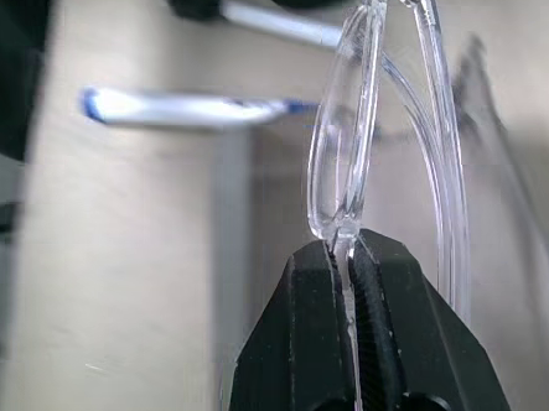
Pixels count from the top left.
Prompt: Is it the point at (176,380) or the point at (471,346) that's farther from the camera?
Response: The point at (176,380)

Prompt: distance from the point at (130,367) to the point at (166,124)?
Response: 104mm

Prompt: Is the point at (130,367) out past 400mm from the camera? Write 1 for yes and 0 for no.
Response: 0

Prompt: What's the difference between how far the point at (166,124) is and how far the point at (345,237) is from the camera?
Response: 130mm

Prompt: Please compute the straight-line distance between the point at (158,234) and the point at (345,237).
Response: 129mm

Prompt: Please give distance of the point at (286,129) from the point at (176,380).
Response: 108mm

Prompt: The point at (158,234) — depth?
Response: 205mm

